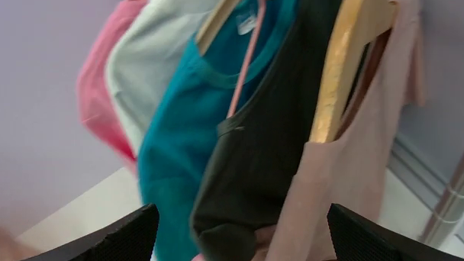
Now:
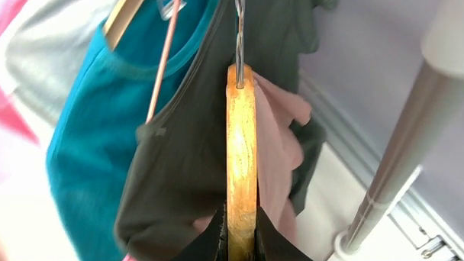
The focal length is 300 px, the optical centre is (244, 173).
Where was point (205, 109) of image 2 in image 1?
[275, 114]
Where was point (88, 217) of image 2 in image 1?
[165, 215]
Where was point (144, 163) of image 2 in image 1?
[224, 159]
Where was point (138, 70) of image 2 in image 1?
[220, 76]
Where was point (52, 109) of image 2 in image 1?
[142, 113]
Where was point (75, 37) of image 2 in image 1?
[166, 50]
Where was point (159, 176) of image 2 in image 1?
[234, 174]
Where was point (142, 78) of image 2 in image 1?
[222, 85]
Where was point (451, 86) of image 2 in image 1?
out of view
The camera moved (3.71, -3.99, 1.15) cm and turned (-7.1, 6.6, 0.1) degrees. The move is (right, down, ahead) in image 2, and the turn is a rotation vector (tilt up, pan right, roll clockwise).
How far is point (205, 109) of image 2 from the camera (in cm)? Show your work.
Same point in image 1: (275, 114)
Lens distortion: small
Corrected for the turn = (275, 114) rotated by (7.1, -6.6, -0.1) degrees = (241, 75)
Shift in x = 241 - 205 = 36 px
Pixels from centre = 241 - 244 = -3 px
Depth = (focal length * move right - pixels from centre * move ahead) / shift = (300 * 3.71 - (-3) * 1.15) / 36 = (1113 - (-3.45)) / 36 = 1116.45 / 36 = 31.0 cm
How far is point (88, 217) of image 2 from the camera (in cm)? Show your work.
Same point in image 1: (165, 215)
Lens distortion: small
Corrected for the turn = (165, 215) rotated by (7.1, -6.6, -0.1) degrees = (128, 179)
Shift in x = 128 - 88 = 40 px
Pixels from centre = 128 - 244 = -116 px
Depth = (focal length * move right - pixels from centre * move ahead) / shift = (300 * 3.71 - (-116) * 1.15) / 40 = (1113 - (-133.4)) / 40 = 1246.4 / 40 = 31.2 cm
